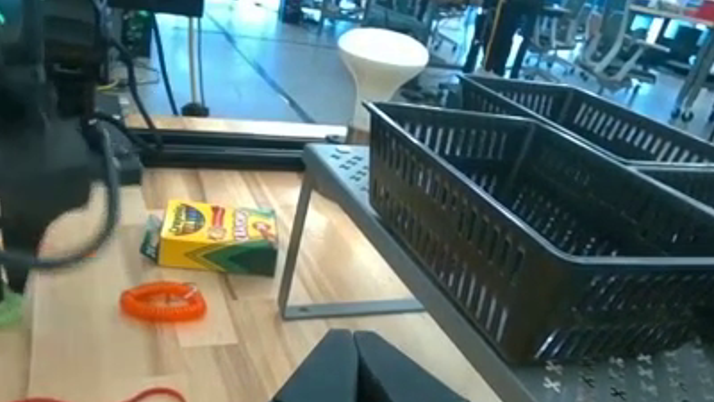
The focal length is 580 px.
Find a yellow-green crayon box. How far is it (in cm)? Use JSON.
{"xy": [213, 238], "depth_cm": 47.6}
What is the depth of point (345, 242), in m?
0.57
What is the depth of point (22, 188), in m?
0.31
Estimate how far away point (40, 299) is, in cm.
41.1
